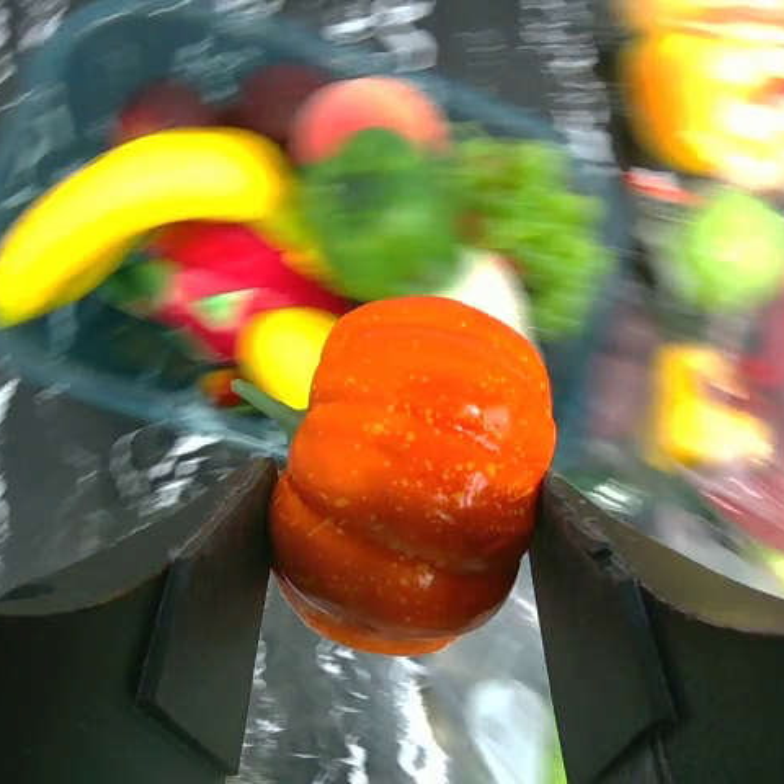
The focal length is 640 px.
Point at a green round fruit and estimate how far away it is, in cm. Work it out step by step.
Location: (734, 253)
Edges: (693, 304), (772, 210)
Span in pixels = sqrt((772 - 693)^2 + (304 - 210)^2) = 123 px
Physical span: about 7.6 cm
Distance from the camera = focal length * physical span / span in pixels = 640 * 7.6 / 123 = 39.5 cm
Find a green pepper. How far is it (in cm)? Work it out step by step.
Location: (379, 204)
Edges: (304, 222), (455, 204)
Span in pixels = sqrt((455 - 304)^2 + (222 - 204)^2) = 152 px
Physical span: about 7.1 cm
Distance from the camera = focal length * physical span / span in pixels = 640 * 7.1 / 152 = 29.9 cm
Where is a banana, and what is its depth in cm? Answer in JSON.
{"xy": [160, 178], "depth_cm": 28.8}
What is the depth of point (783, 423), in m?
0.400
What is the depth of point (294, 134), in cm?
37.0
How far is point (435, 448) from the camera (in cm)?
11.7
